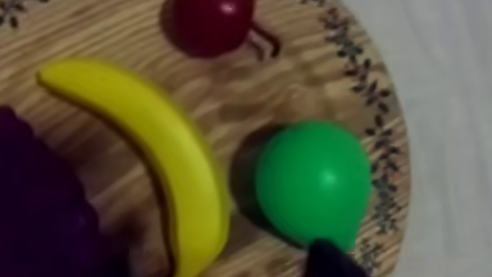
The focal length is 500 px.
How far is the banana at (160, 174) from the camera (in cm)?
28.5
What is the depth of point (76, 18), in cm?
29.4
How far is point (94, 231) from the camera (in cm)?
25.9
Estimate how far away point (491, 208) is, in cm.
36.9
